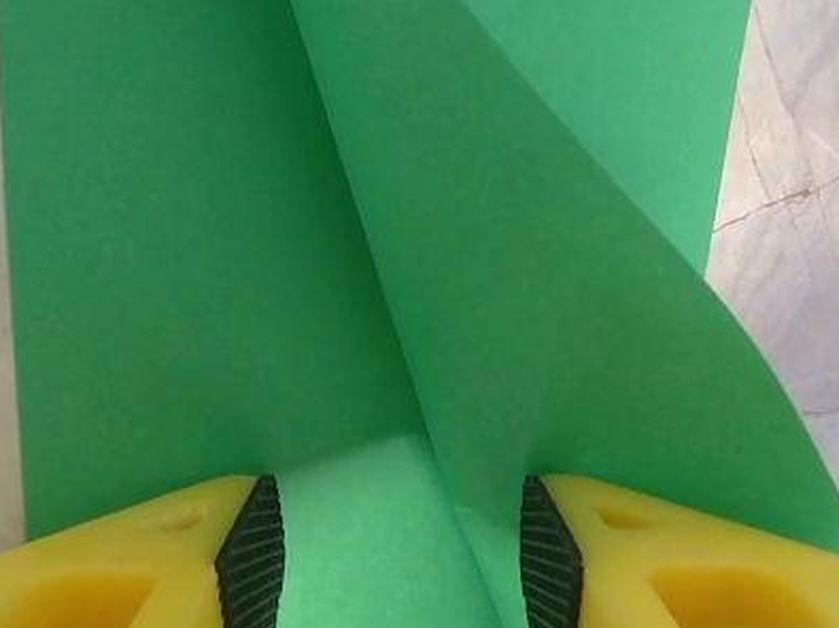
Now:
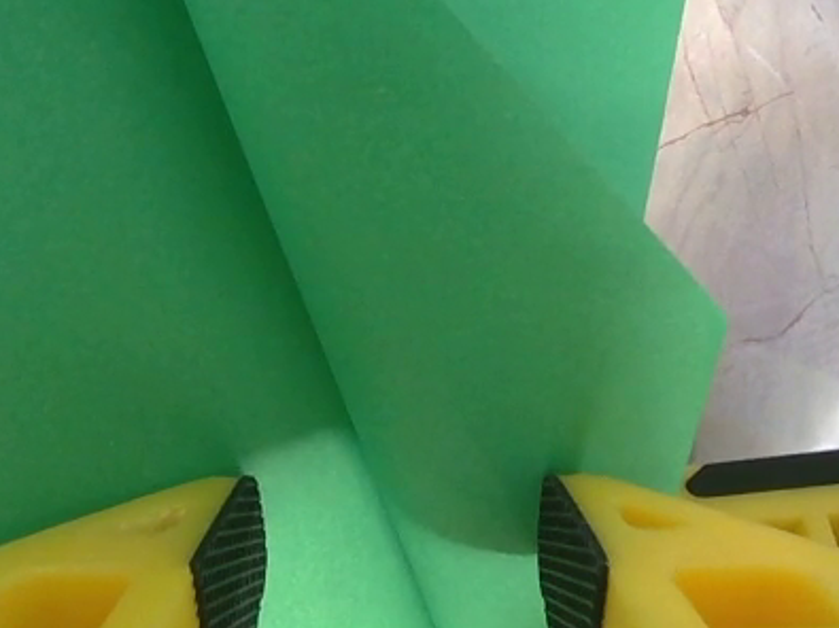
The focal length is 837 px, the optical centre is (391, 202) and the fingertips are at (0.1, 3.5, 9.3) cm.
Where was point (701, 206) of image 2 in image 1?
[761, 283]
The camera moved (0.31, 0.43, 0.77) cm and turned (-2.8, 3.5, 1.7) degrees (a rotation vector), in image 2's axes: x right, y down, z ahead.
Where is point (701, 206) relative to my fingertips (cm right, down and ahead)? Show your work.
Same point in image 1: (761, 283)
Lens distortion: small
Corrected for the turn = (761, 283) rotated by (2.8, -3.5, -1.7) degrees = (702, 230)
Parallax in y = 230 - 206 = 24 px
Pixels from centre = 230 - 202 = 28 px
Depth = (focal length × move down - pixels from centre × move ahead) / parallax = (837 × 0.43 - 28 × 0.77) / 24 = (359.91 - 21.56) / 24 = 338.35 / 24 = 14.1 cm
Right of the camera = (x - centre x) × depth / focal length = (701 - 391) × 14.1 / 837 = 5.2 cm
Down from the camera = (y - centre y) × depth / focal length = (206 - 202) × 14.1 / 837 = 0.1 cm
From the fingertips = (right, down, depth) - fingertips = (5.2, 0.1, 14.1) - (0.1, 3.5, 9.3) = (5.1, -3.4, 4.8) cm
Between the fingers? no
